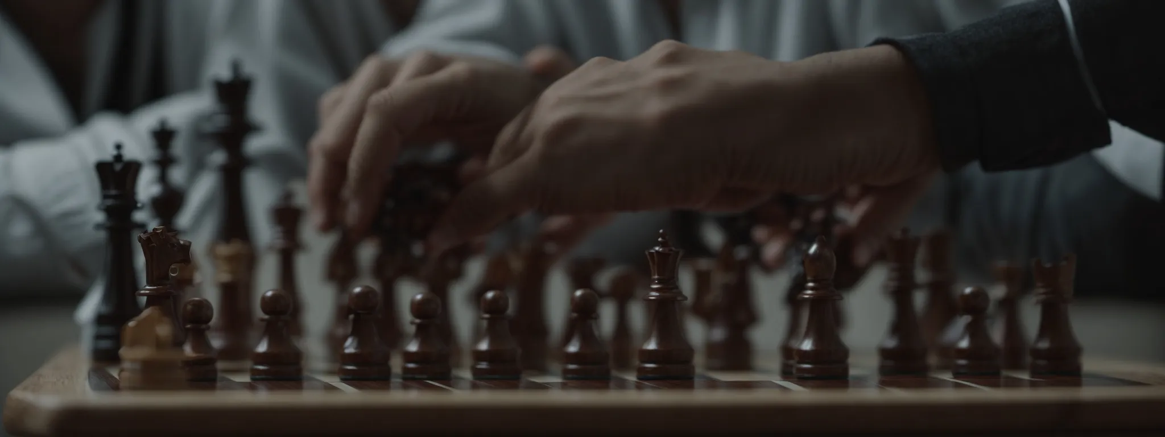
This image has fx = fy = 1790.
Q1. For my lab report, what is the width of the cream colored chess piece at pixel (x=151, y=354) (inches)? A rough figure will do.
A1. Roughly 1 in.

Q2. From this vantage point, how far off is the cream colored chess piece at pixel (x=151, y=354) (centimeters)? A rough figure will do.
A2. Around 70 cm.

